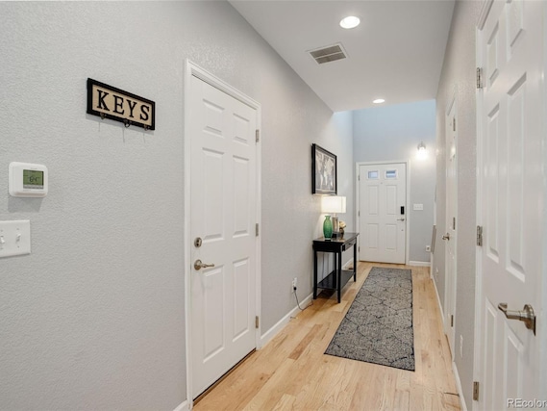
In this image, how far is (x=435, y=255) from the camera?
450 centimetres

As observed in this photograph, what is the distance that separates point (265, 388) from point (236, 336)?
0.42 meters

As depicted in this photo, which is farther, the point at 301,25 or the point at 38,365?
the point at 301,25

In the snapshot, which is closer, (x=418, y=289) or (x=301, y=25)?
(x=301, y=25)

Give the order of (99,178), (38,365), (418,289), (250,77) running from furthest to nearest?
(418,289) → (250,77) → (99,178) → (38,365)

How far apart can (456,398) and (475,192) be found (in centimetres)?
136

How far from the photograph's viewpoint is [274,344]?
2752 millimetres

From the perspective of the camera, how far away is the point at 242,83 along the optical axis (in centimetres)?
241

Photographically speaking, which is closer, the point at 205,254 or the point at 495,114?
the point at 495,114

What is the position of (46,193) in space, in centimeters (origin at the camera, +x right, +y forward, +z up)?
(-84, 111, 4)

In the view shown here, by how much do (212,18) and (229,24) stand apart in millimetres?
217

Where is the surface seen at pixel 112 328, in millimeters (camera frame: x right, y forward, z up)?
(-729, 1376, -558)

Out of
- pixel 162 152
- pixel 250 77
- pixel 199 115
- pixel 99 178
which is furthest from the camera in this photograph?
pixel 250 77

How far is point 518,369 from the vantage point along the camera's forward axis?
96 centimetres

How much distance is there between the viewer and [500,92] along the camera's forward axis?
1194 mm

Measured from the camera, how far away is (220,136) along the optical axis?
7.06 ft

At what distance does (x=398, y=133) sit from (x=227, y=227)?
5.15m

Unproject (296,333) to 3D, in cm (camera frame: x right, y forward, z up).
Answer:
(22, 298, -122)

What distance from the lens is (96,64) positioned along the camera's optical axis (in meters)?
1.29

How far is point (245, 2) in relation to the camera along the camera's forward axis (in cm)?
224

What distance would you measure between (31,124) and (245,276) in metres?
1.77

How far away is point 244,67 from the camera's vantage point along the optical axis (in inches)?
95.8

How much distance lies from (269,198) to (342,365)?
4.84 ft
